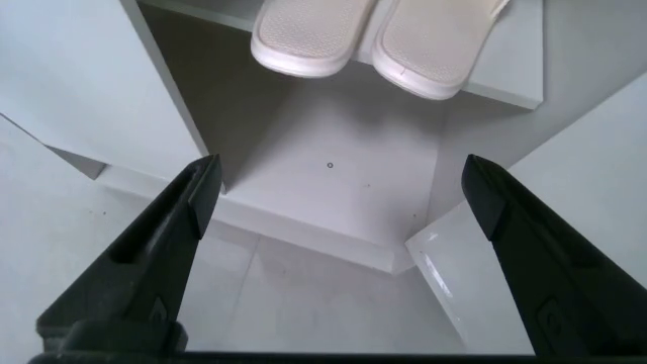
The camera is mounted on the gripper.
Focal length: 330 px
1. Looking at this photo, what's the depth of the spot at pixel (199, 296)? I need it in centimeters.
about 53.5 cm
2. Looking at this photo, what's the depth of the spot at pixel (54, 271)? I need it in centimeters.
about 55.0 cm
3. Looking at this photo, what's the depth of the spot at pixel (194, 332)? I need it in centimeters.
about 51.8 cm
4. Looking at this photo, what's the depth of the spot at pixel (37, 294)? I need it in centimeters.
about 53.3 cm
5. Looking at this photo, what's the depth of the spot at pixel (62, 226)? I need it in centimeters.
about 58.2 cm
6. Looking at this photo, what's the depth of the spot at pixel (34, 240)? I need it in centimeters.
about 57.2 cm
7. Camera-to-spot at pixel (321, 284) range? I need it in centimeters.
about 53.9 cm
